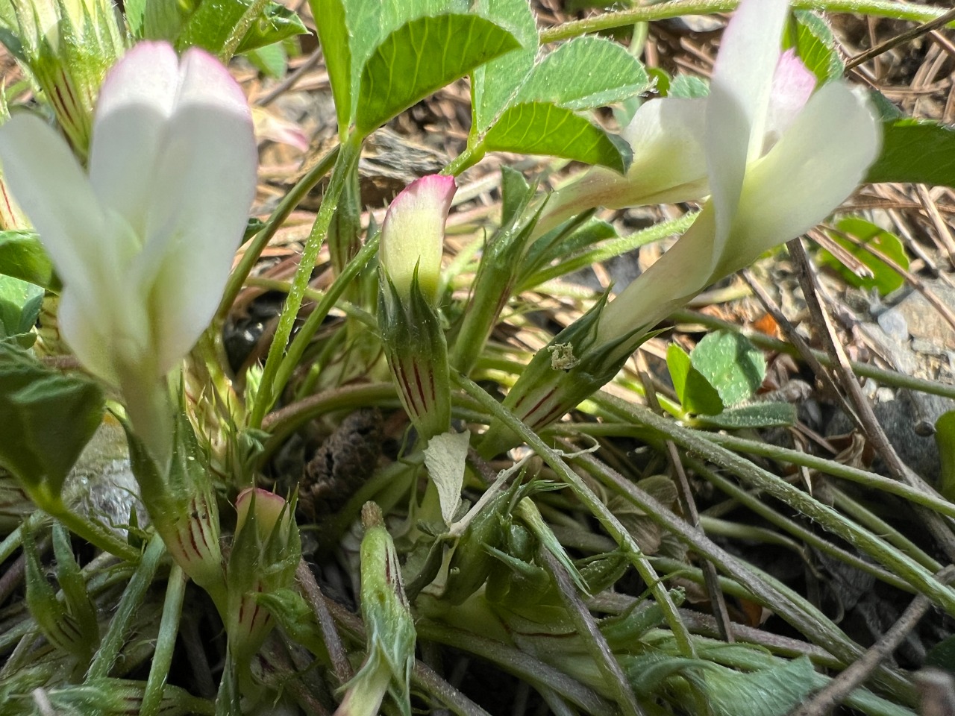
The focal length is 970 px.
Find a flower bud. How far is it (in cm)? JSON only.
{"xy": [258, 566], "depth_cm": 6.8}
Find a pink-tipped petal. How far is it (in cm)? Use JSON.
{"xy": [196, 203], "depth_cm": 5.4}
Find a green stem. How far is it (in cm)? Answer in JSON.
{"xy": [750, 578], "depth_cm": 7.5}
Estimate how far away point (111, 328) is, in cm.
5.6
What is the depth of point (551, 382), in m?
0.077
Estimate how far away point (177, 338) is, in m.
0.057
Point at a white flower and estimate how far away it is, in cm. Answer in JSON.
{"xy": [416, 234], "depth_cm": 7.2}
